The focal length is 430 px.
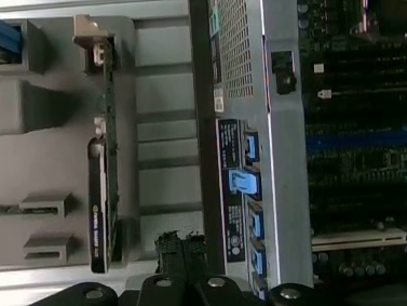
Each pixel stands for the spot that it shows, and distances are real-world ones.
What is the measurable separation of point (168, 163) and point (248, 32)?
17.2 centimetres

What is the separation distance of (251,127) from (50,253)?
204mm

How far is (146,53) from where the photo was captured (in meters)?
0.35

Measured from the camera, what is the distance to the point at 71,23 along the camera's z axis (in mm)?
337

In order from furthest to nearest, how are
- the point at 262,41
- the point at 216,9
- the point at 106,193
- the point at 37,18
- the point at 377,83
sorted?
the point at 377,83, the point at 37,18, the point at 216,9, the point at 106,193, the point at 262,41

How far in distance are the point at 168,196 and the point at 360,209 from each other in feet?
0.53

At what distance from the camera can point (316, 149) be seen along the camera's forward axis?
0.36 metres

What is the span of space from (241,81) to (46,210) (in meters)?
0.19

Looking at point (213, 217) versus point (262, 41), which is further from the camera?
point (213, 217)

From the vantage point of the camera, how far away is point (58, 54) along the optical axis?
13.37 inches

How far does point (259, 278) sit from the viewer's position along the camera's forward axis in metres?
0.24

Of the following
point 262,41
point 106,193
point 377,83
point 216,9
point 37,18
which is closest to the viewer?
point 262,41

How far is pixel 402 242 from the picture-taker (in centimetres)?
36.2

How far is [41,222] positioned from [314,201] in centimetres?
22.9

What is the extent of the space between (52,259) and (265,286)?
0.613 ft

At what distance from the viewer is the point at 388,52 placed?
0.36 metres

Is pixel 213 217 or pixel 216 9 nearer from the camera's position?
pixel 216 9

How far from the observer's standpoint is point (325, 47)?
1.152 feet

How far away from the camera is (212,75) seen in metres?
0.35

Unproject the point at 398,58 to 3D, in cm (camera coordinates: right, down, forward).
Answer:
(15.8, -7.7, 35.8)

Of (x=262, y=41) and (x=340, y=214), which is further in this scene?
(x=340, y=214)

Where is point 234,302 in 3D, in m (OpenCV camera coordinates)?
(0.007, 0.036, 0.105)

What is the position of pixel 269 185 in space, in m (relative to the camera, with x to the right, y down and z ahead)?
(0.031, 0.015, 0.209)
